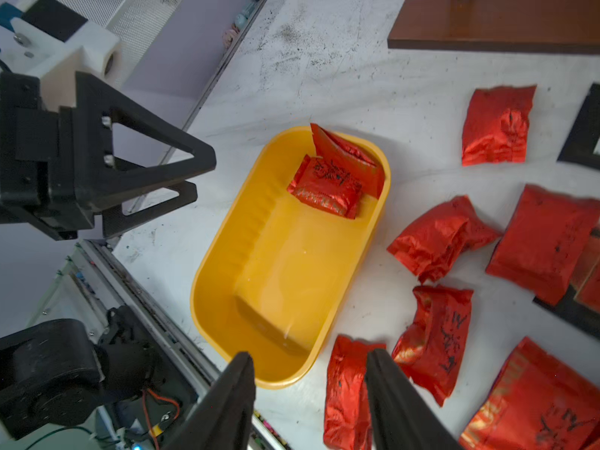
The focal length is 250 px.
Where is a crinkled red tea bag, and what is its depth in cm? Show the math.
Position in the image: (499, 107)
Edge pixels: (491, 162), (502, 86)
Span in pixels = sqrt((502 - 491)**2 + (162 - 86)**2) = 77 px
True span ~ 7.9 cm
Distance = focal length * true span / span in pixels = 250 * 7.9 / 77 = 25.6 cm
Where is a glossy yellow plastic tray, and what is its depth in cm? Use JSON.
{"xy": [287, 252], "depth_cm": 32.6}
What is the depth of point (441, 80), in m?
0.323
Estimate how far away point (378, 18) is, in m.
0.398
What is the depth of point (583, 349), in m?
0.202
